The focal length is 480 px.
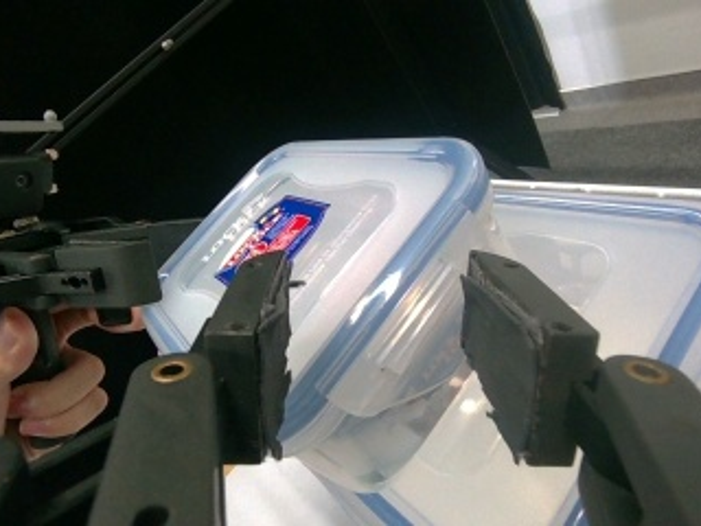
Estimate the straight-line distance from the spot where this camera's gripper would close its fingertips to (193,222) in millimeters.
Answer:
131

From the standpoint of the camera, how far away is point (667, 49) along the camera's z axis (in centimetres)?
144.2

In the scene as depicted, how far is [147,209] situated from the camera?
111.9 centimetres

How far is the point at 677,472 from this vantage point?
0.172 ft

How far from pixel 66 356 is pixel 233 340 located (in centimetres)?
21.9

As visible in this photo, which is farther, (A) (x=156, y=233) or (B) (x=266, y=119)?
(B) (x=266, y=119)

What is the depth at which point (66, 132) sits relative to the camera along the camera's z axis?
99.1cm

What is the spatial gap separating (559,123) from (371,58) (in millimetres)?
763

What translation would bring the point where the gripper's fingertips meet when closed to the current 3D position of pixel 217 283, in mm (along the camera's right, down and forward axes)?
(-60, 2, 82)

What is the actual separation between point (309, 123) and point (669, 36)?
3.538 feet

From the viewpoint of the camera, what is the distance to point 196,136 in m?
1.154

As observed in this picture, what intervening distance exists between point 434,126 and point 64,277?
1.525m

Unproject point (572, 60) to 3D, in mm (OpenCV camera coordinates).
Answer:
(773, -706, 1670)

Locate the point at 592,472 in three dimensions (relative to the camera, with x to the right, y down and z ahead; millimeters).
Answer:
(35, 30, 70)

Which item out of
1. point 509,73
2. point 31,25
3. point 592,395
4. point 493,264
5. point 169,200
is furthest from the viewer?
point 509,73

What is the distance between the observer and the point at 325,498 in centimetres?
46.3

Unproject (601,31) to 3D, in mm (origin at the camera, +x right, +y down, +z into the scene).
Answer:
(792, -731, 1517)

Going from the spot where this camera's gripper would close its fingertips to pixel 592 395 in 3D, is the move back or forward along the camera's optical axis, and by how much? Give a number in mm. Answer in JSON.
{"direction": "back", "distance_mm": 41}

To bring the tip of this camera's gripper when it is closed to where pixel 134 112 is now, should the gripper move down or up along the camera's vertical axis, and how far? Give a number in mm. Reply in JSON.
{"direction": "up", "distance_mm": 347}

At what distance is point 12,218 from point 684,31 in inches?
67.49

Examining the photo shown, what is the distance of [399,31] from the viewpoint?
1393 millimetres

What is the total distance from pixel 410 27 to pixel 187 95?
675mm

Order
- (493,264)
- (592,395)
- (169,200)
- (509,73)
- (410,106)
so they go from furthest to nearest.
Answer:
(410,106), (509,73), (169,200), (493,264), (592,395)

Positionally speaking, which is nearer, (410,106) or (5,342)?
(5,342)

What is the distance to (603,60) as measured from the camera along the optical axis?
159.6 cm

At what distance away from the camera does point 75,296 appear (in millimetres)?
178
